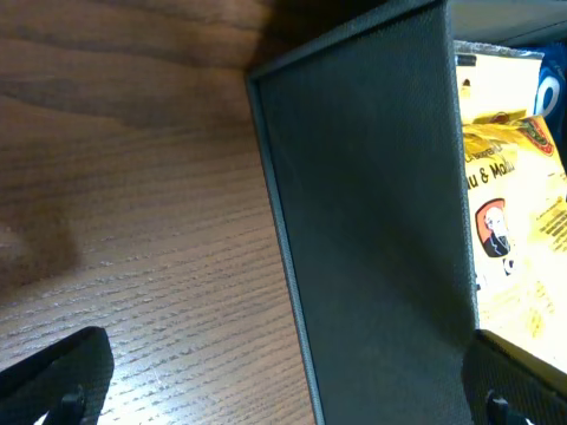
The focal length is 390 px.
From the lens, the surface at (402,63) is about 89 millimeters away.
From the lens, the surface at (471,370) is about 91 millimeters away.
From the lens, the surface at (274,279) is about 158 millimeters away.
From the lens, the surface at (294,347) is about 167 millimeters away.
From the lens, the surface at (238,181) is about 145 millimeters away.
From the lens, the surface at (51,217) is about 112 millimeters away.
